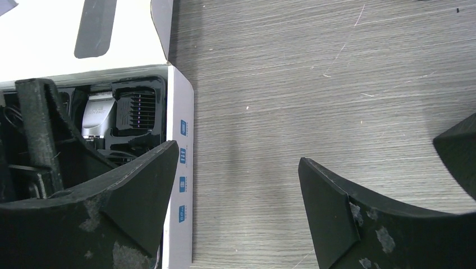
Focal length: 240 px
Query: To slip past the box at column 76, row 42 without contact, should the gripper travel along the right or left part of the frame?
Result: Right
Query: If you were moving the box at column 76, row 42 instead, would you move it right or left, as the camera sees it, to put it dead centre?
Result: Right
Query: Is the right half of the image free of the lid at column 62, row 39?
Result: Yes
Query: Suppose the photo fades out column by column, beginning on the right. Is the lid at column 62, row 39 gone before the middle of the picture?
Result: No
